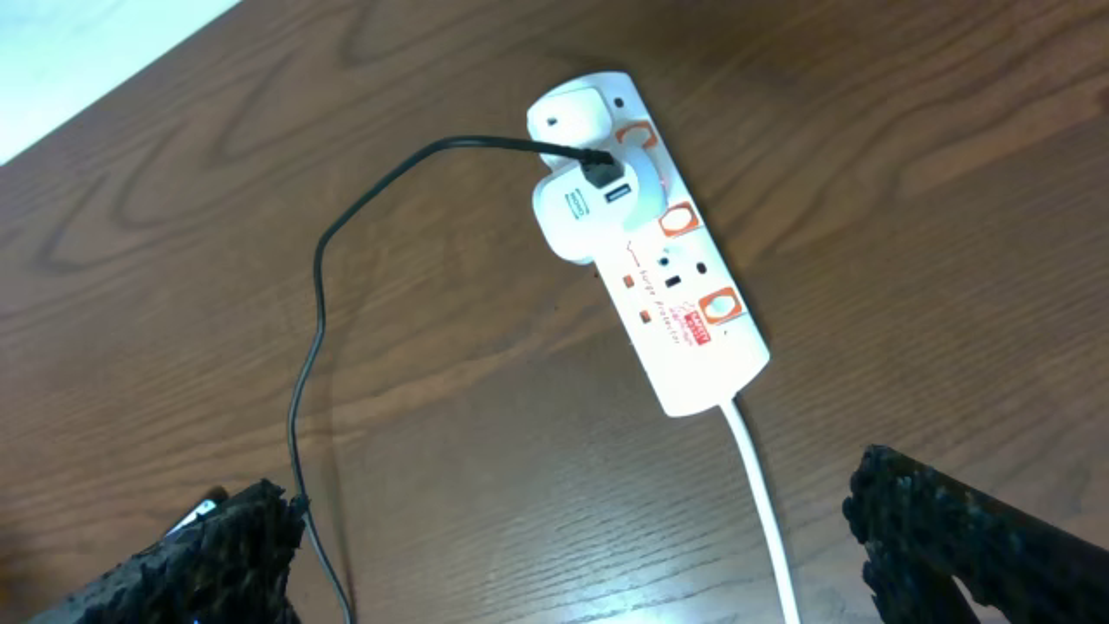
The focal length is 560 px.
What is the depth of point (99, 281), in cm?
46.2
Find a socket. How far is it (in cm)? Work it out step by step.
Location: (667, 295)
Endpoints: (644, 370), (753, 315)
Span in the image = √((753 - 644)² + (370 - 315)²) = 122 px
Real span ≈ 6.6 cm
Depth = focal length · real span / span in the image = 560 · 6.6 / 122 = 30.3 cm
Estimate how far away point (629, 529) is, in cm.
33.8
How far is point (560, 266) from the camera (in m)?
0.36
